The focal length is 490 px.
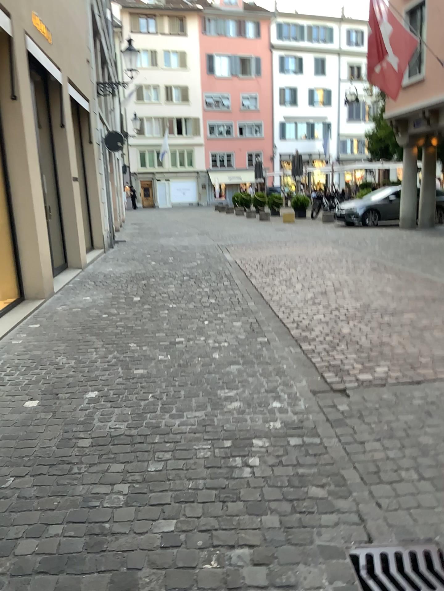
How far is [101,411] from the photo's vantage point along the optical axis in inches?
123

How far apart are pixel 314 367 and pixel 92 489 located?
6.91 feet

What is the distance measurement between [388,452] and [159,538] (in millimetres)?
1263

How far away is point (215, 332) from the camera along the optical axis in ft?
15.5

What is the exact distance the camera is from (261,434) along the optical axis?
2789 millimetres

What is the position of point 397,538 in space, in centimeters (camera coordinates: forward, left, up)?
(195, -70, -99)

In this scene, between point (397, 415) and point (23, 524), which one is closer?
point (23, 524)

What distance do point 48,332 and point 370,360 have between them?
121 inches

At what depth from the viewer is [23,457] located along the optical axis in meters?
2.56

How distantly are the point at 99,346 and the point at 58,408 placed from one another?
129cm

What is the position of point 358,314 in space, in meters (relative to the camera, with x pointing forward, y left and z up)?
(4.93, -1.37, -0.25)

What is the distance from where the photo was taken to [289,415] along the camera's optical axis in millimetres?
3018

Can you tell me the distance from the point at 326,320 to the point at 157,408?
88.6 inches

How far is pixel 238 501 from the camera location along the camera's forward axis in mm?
2170

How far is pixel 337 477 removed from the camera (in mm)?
2342

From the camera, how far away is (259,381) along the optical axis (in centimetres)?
360

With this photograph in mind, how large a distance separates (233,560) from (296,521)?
35 cm

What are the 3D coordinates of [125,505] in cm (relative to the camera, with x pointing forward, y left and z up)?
(215, 42, -95)

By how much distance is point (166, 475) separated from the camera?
238cm
